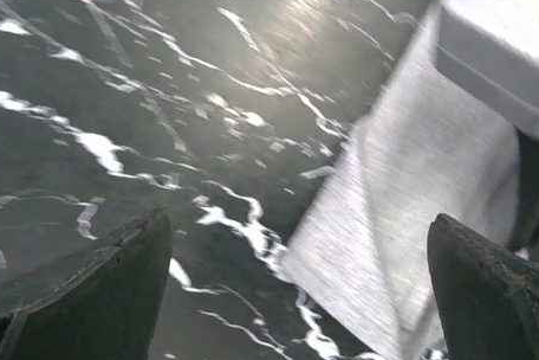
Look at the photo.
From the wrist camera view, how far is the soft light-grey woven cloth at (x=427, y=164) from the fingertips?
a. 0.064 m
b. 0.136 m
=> b
